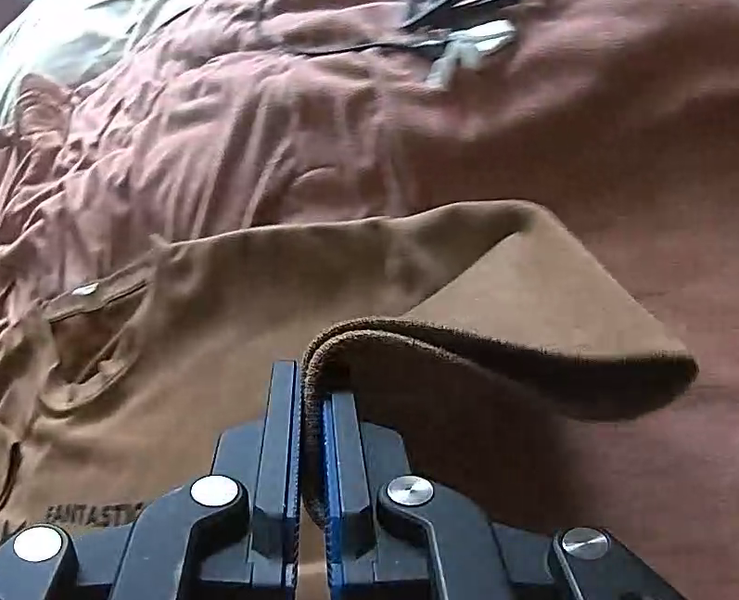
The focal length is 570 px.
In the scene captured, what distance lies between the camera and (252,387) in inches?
10.48

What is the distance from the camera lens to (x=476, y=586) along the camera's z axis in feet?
0.222

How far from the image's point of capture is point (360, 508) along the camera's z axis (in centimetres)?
8.7

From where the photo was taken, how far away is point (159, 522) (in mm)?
76
